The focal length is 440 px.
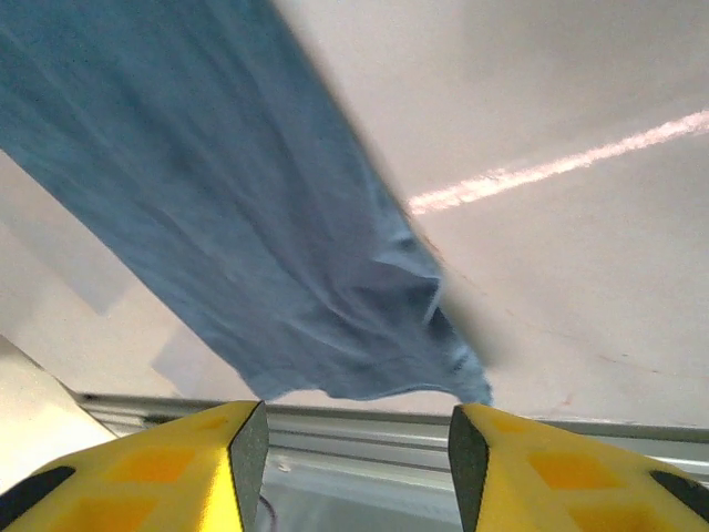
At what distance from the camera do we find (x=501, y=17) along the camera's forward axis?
115mm

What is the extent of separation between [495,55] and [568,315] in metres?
0.104

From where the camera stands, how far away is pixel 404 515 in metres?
0.414

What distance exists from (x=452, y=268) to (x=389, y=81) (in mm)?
80

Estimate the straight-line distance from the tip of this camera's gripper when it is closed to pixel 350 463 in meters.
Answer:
0.318

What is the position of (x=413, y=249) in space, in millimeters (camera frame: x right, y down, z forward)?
(25, -7, 181)

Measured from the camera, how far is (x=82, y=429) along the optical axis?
70.1 cm

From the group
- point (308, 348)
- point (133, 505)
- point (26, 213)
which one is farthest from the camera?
point (26, 213)

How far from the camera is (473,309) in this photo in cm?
19.2

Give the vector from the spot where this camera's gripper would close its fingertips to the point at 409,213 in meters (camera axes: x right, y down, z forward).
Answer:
(0.021, -0.054, 0.077)

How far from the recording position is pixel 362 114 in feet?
0.494

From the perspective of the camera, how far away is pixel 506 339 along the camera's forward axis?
196mm

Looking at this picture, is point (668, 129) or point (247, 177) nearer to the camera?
point (668, 129)

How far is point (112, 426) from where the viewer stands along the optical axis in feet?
2.280

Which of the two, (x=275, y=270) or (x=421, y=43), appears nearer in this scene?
(x=421, y=43)

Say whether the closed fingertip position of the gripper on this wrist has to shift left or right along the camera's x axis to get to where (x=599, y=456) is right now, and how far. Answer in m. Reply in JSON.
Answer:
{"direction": "right", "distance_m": 0.037}

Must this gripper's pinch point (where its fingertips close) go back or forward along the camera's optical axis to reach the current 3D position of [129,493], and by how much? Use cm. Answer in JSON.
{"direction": "back", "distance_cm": 3.6}

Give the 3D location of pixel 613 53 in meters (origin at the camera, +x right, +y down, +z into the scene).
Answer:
(0.067, -0.054, 0.110)

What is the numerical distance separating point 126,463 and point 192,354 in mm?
311

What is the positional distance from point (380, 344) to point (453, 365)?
0.141 feet

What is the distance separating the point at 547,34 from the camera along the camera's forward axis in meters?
0.113

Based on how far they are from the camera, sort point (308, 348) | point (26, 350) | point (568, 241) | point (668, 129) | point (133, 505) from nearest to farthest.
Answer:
point (133, 505) < point (668, 129) < point (568, 241) < point (308, 348) < point (26, 350)

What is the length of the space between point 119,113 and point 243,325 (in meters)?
0.144

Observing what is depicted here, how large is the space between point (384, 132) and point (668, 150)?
0.084 metres

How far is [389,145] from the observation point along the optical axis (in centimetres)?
15.4

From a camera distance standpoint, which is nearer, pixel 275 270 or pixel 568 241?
pixel 568 241

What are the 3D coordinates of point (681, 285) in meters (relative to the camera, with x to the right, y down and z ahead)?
(0.111, 0.006, 0.145)
